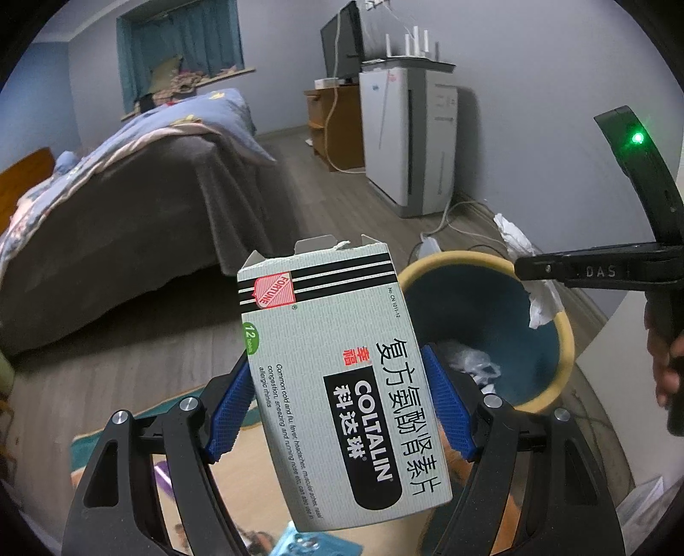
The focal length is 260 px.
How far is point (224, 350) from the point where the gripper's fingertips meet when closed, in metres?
0.561

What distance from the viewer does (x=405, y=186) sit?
88.3 cm

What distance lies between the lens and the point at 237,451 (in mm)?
215

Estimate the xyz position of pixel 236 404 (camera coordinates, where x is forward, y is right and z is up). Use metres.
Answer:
(0.082, -0.038, -0.044)

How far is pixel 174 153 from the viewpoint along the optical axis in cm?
42.9

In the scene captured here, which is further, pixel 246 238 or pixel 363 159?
pixel 363 159

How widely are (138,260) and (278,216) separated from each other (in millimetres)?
642

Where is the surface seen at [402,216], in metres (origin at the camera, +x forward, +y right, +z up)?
(0.965, 0.232, 0.250)

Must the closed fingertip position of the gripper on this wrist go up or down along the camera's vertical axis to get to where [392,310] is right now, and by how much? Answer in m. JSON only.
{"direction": "up", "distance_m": 0.023}

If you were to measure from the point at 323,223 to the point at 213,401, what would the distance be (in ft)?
3.116

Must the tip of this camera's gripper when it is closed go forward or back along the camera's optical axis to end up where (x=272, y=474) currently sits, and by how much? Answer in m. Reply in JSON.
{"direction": "forward", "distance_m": 0.069}

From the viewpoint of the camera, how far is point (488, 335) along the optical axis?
41.7 centimetres

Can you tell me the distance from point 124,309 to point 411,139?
46.50 inches

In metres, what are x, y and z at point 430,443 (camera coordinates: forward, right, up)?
(0.085, 0.035, -0.063)

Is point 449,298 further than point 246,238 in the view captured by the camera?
No

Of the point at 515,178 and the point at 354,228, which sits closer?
the point at 515,178

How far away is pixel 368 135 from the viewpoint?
999 millimetres

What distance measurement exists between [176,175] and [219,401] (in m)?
0.558

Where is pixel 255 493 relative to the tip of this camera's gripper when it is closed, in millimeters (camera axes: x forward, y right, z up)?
(53, -85, -171)

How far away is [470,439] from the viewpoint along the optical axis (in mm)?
60

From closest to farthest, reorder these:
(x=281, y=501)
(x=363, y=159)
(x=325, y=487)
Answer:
(x=325, y=487), (x=281, y=501), (x=363, y=159)

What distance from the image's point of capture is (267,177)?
147.6 centimetres

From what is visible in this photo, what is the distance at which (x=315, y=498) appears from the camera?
0.075m

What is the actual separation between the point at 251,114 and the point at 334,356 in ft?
10.196

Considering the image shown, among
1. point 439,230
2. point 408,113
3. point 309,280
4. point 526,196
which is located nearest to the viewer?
point 309,280

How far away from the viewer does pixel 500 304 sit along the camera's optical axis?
0.374 metres

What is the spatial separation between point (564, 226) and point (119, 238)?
3.875ft
